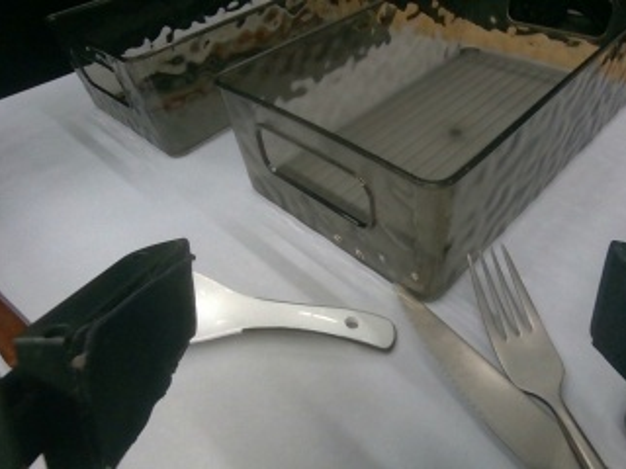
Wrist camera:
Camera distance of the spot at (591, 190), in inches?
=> 9.3 in
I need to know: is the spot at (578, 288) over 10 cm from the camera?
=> Yes
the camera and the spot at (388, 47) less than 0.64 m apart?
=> Yes
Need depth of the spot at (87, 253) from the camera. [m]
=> 0.267 m
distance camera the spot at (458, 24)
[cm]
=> 35.9 cm
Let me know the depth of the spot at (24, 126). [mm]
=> 395 mm
